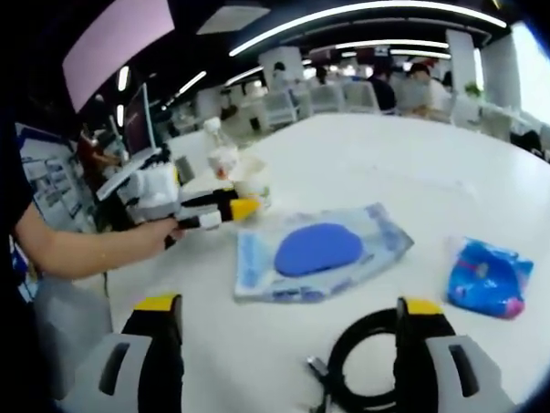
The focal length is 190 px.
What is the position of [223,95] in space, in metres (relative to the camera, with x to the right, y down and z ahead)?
(-1.605, -3.416, 5.090)

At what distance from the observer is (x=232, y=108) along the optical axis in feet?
17.413

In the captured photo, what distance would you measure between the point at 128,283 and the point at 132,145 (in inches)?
23.76

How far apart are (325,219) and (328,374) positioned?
20.1 cm

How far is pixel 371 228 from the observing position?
8.91 inches

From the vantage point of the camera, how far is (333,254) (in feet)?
0.710

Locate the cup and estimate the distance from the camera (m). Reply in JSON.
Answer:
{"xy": [252, 184], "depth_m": 0.290}

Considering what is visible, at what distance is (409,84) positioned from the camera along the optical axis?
142.6 centimetres

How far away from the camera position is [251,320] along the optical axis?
0.184 metres

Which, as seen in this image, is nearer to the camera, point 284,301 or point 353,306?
point 353,306

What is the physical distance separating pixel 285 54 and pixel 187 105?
10.879 feet

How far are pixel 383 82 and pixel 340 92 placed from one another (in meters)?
0.828

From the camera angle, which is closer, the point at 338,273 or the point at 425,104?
the point at 338,273

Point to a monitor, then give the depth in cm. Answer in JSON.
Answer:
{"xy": [136, 118], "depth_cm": 51.7}

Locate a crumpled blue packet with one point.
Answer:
(489, 278)

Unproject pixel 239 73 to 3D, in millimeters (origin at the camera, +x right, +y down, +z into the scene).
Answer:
(-1144, -4075, 4827)

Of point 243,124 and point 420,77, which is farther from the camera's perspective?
point 243,124

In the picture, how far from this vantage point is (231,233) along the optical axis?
0.319 m

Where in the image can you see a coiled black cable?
[367,366]

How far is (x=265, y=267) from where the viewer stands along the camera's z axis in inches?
9.15

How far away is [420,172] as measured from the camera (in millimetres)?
313
